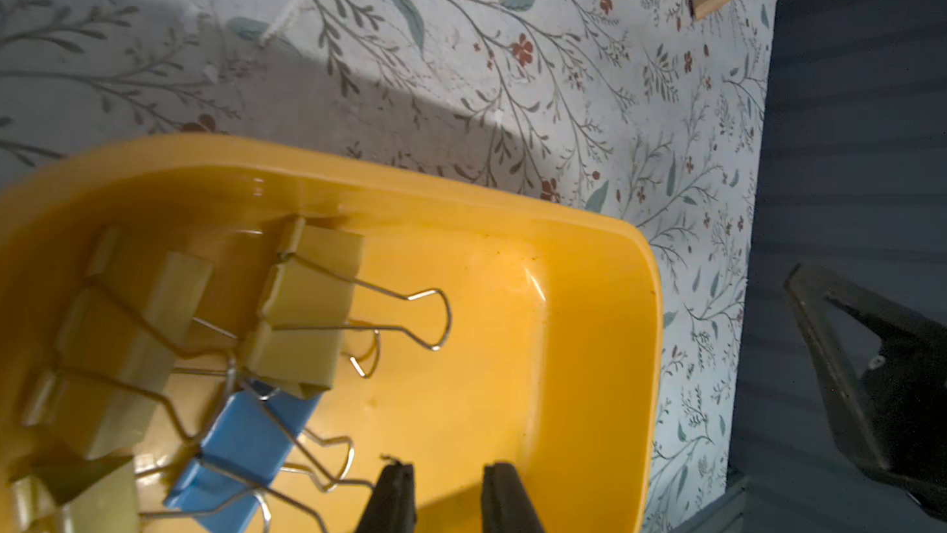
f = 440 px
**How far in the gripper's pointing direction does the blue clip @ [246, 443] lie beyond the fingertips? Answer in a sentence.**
The approach-axis offset between the TCP and the blue clip @ [246, 443] is 30 millimeters.

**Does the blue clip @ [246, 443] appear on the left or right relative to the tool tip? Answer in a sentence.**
Measured against the claw, the blue clip @ [246, 443] lies left.

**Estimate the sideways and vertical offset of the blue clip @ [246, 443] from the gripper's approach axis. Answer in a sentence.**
The in-plane displacement from the gripper axis to the blue clip @ [246, 443] amounts to 60 millimeters left and 24 millimeters down.

